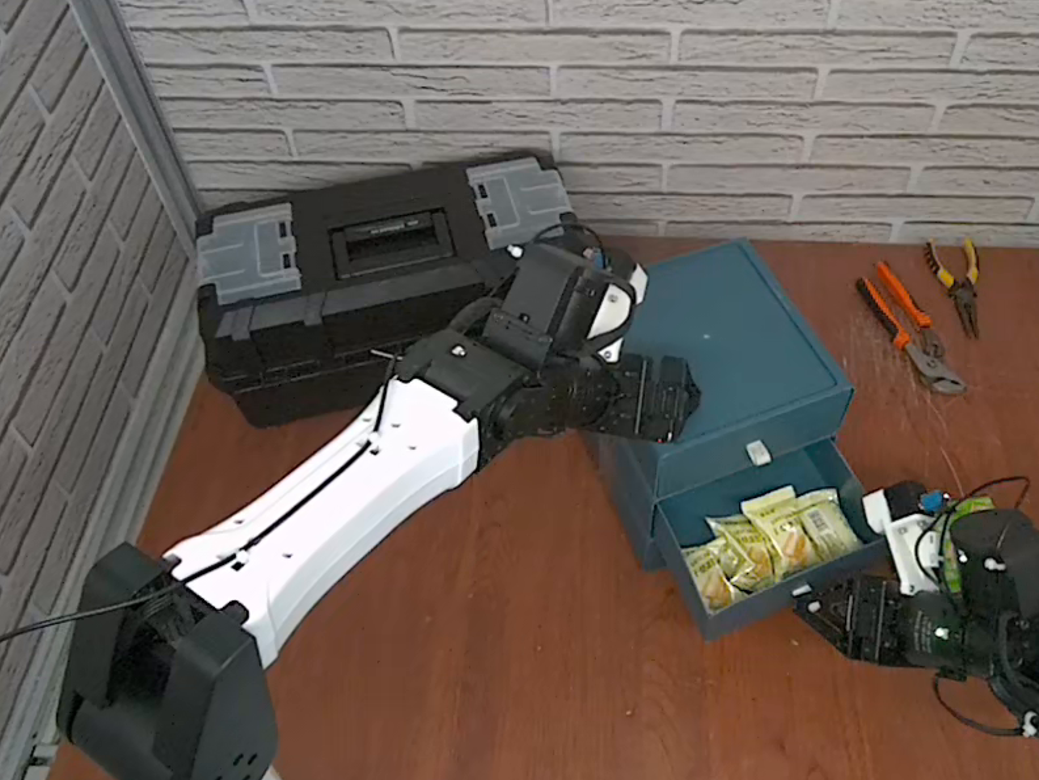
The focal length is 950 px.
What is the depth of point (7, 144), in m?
0.86
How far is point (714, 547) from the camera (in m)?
0.85
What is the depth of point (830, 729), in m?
0.85
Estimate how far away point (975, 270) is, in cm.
120.5
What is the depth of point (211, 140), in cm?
114.7
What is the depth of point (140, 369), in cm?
113.6
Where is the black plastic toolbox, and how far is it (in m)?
(304, 303), 0.938 m
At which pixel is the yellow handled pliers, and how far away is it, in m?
(966, 290), 1.185 m
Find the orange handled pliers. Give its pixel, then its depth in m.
(912, 329), 1.145 m
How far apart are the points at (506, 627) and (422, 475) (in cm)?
42.2
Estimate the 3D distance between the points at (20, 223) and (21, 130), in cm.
8.8
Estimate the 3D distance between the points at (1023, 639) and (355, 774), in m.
0.57
